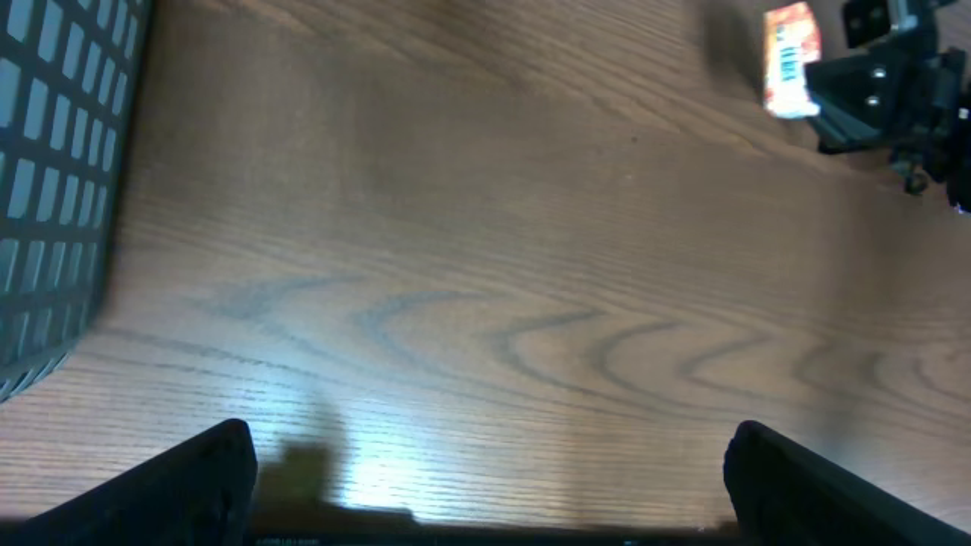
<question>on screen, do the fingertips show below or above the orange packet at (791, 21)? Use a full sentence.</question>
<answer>In the shot, the fingertips are below the orange packet at (791, 21).</answer>
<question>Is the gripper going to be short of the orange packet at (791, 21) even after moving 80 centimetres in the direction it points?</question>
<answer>Nope.</answer>
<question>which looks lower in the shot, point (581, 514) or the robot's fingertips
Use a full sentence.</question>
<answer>Point (581, 514) is lower in the shot.</answer>
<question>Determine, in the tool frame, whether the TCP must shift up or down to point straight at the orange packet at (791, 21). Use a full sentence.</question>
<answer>To aim directly at the orange packet at (791, 21), the end effector must shift, in its own frame, up.</answer>
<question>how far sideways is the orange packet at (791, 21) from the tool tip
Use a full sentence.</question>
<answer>The TCP must translate sideways to align with the orange packet at (791, 21), by 22.8 centimetres right.</answer>
